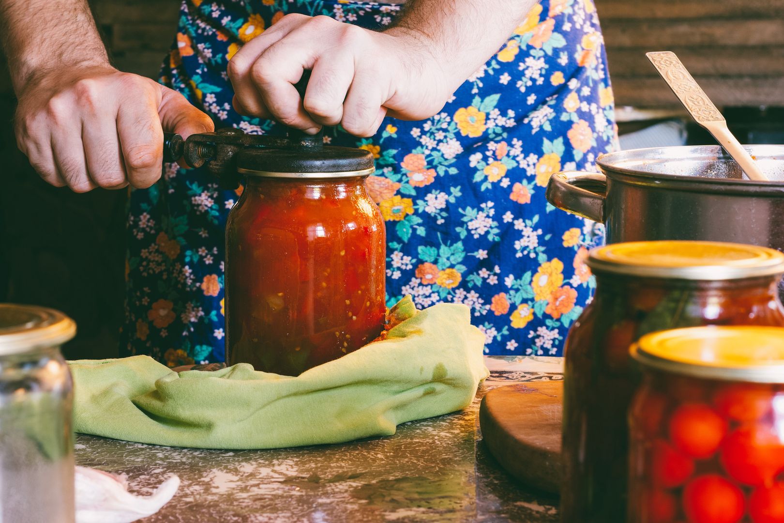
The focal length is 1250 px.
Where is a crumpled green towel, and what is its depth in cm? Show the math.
Location: (287, 404)
Opposite edges: (74, 416), (484, 369)
Span in pixels = sqrt((484 - 74)**2 + (416 - 369)**2) = 413 px
Physical span ~ 26.2 cm
Distance = focal length * physical span / span in pixels = 1250 * 26.2 / 413 = 79.3 cm
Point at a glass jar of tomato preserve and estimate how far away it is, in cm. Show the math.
Location: (303, 259)
Opposite edges: (291, 374), (317, 146)
Span in pixels = sqrt((317 - 291)**2 + (374 - 146)**2) = 229 px
Physical span ~ 15.4 cm
Distance = focal length * physical span / span in pixels = 1250 * 15.4 / 229 = 84.1 cm
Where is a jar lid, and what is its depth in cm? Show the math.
Location: (306, 163)
Opposite edges: (237, 163), (371, 161)
Span in pixels = sqrt((371 - 237)**2 + (163 - 161)**2) = 134 px
Physical span ~ 9.0 cm
Distance = focal length * physical span / span in pixels = 1250 * 9.0 / 134 = 84.0 cm
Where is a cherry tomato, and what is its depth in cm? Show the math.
Location: (696, 430)
Opposite edges: (672, 414), (719, 444)
Span in pixels = sqrt((719 - 672)**2 + (444 - 414)**2) = 56 px
Physical span ~ 2.4 cm
Distance = focal length * physical span / span in pixels = 1250 * 2.4 / 56 = 53.6 cm
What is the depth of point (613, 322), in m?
0.61
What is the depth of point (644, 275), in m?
0.58
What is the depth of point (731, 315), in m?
0.59
